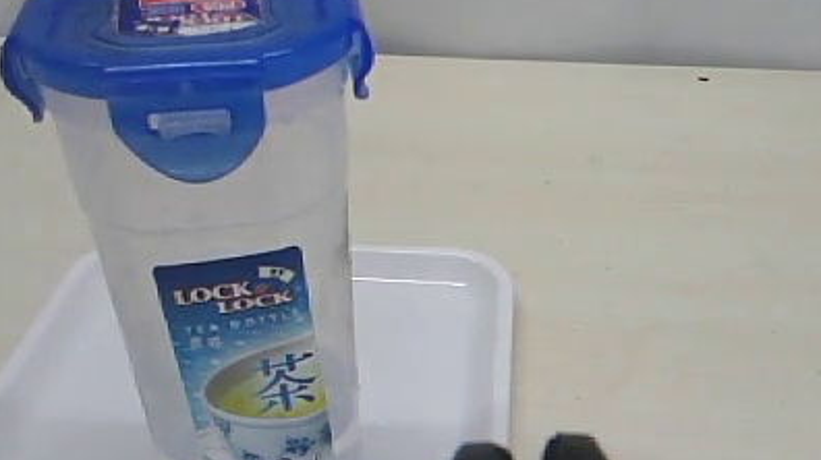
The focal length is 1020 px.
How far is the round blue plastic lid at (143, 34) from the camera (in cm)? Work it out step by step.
True size ≈ 8.3 cm
Edge pixels: (4, 44), (362, 19)
Apparent size = sqrt((362 - 4)^2 + (44 - 19)^2) = 359 px
Distance = focal length * true size / apparent size = 1020 * 8.3 / 359 = 23.6 cm
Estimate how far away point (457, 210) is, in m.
0.52
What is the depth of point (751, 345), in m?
0.44
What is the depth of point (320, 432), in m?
0.31
